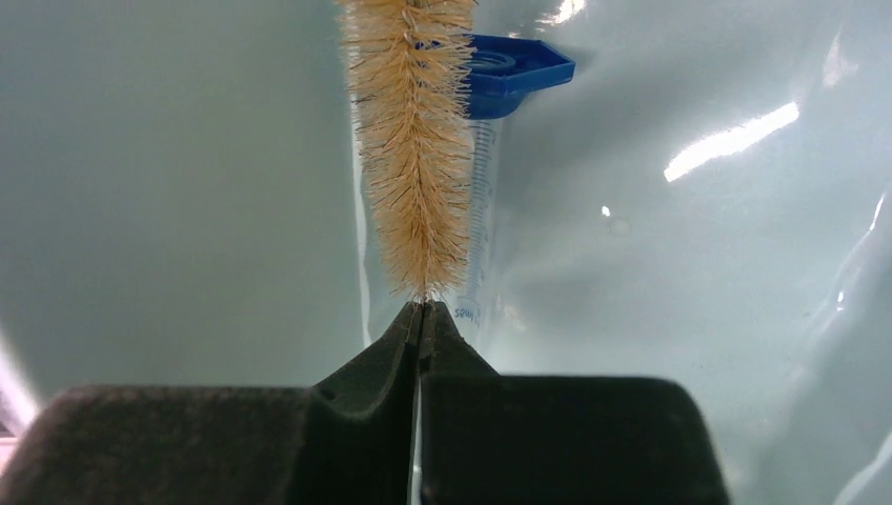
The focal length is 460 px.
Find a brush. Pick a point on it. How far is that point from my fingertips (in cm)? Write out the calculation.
Where the fingertips would meet: at (422, 311), depth ~ 14.9 cm
Brush: at (407, 42), depth ~ 9.8 cm
Ahead = object depth - fingertip depth = 9.8 - 14.9 = -5.1 cm
Right of the fingertips ~ -0.1 cm
Down from the fingertips ~ -6.4 cm
Total distance = sqrt(ahead**2 + right**2 + down**2) = sqrt((-5.1)**2 + (-0.1)**2 + (-6.4)**2) = 8.2 cm
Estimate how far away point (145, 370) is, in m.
0.092
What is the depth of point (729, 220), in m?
0.161
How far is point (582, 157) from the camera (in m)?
0.166
